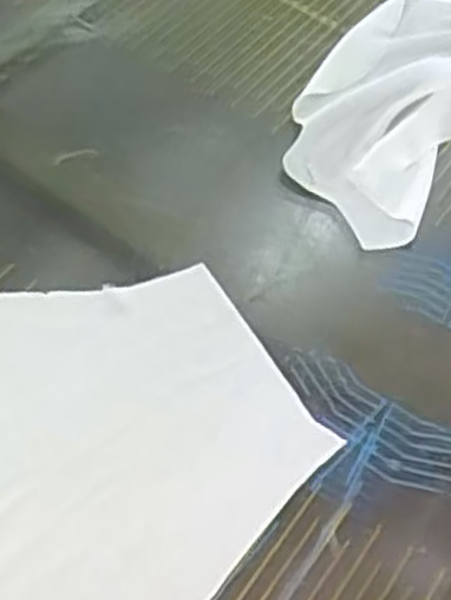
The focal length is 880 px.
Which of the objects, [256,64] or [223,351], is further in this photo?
[256,64]

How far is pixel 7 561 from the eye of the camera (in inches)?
17.71

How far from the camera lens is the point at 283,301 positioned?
0.574m

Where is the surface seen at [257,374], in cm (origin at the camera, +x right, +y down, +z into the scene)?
(1.9, 4.5, 53.8)

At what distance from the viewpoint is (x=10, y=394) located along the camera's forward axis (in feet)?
1.648

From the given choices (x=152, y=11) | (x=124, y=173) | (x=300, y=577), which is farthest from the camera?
(x=152, y=11)

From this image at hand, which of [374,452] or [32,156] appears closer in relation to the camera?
[374,452]

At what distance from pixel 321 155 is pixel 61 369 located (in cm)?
25.0

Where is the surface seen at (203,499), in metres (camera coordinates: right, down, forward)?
(-0.013, 0.112, 0.491)

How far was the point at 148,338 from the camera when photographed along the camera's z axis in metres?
0.536

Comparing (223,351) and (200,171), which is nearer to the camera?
(223,351)

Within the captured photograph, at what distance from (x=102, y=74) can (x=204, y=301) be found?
0.688ft

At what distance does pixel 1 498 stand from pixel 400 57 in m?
0.476

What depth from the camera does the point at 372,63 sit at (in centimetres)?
71.1

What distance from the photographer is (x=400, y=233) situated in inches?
24.21

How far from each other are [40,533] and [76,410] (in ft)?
0.246

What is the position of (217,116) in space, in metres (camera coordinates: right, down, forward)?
(-0.006, -0.139, 0.663)

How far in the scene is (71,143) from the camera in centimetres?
63.2

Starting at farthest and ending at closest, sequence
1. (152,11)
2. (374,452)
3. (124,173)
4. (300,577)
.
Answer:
(152,11) > (124,173) > (374,452) > (300,577)

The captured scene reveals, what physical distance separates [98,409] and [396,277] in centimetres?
22.2

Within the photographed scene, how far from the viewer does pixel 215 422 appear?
519mm

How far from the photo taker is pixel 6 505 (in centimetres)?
46.6

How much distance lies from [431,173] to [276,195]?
119 millimetres
